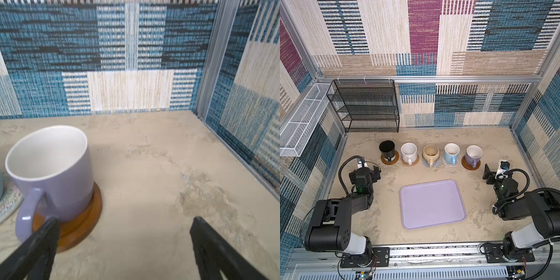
What lateral offset separates the brown coaster located at column 83, row 226 from the gripper's fingertips, in cm? Roughly is fine. Answer: 5 to the left
